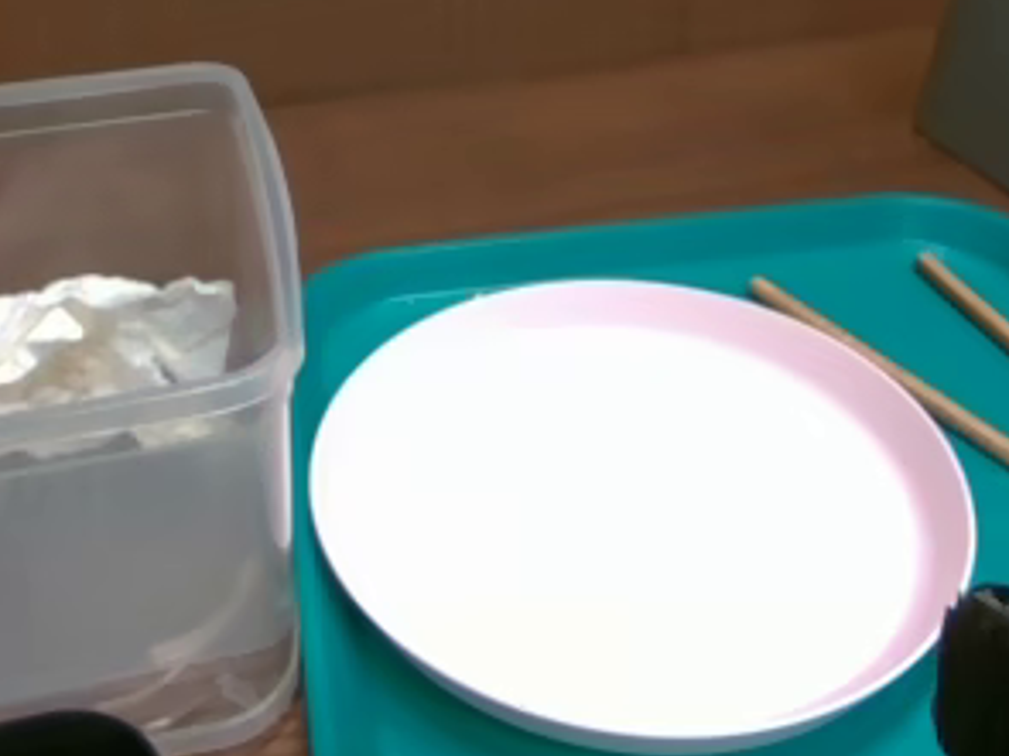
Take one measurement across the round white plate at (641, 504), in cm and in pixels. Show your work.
Physical size ≈ 18.3 cm
Opposite edges: (316, 516), (973, 516)
Size in the image = 973 − 316 = 657 px
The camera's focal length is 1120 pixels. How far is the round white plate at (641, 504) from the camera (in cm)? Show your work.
Depth = focal length × physical size ÷ size in the image = 1120 × 18.3 ÷ 657 = 31.2 cm
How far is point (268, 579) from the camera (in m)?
0.274
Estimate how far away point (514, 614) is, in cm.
30.1
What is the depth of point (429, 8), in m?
0.613
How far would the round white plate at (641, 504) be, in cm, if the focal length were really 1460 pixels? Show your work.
Depth = focal length × physical size ÷ size in the image = 1460 × 18.3 ÷ 657 = 40.7 cm
